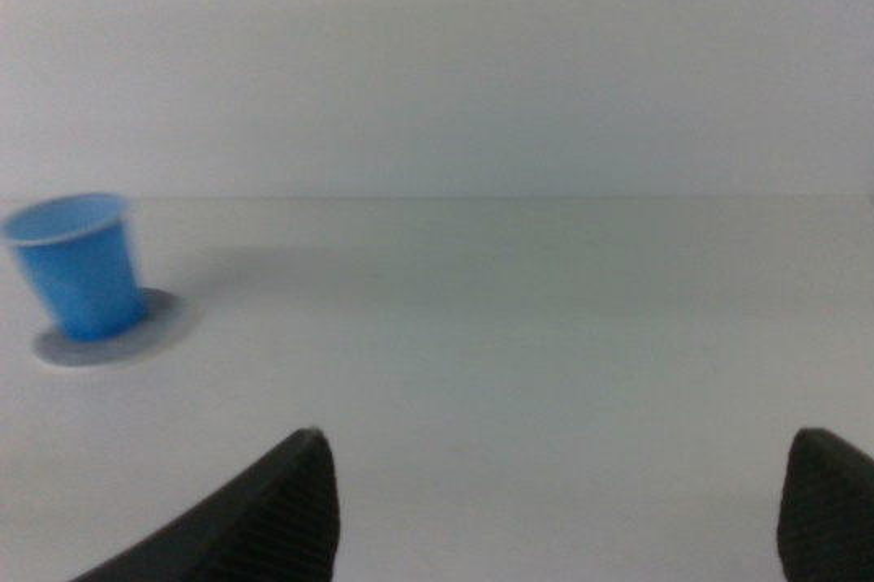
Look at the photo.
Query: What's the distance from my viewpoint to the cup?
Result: 0.454 metres.
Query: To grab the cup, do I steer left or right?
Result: Left.
